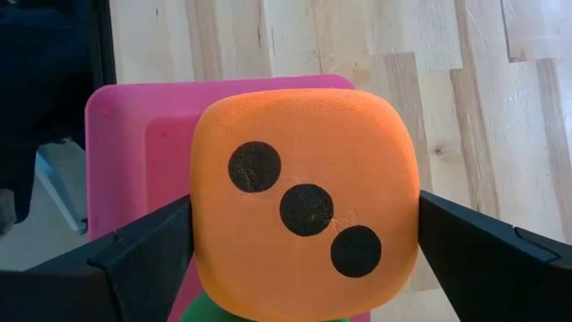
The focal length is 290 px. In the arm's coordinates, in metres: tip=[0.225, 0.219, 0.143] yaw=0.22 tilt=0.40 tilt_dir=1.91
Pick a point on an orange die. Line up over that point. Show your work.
Orange die: pixel (304, 206)
Where the gripper would land: (312, 208)
Gap right in the image ≈ -0.003 m
Gap up in the image ≈ 0.003 m
Image right, in the arm's axes = (cos(yaw), sin(yaw)) = (cos(0.22), sin(0.22)) = (0.976, 0.218)
Image up, in the arm's axes = (-sin(yaw), cos(yaw)) = (-0.218, 0.976)
Move = gap right × image right + gap up × image up = -0.003 × (0.976, 0.218) + 0.003 × (-0.218, 0.976) = (-0.004, 0.002) m
New position = tip + move = (0.225, 0.219) + (-0.004, 0.002) = (0.221, 0.221) m
Length of the move = √((-0.004)² + 0.002²) = 0.004 m
Lined up before the move (within 0.02 m)? 0.004 < 0.02, so yes
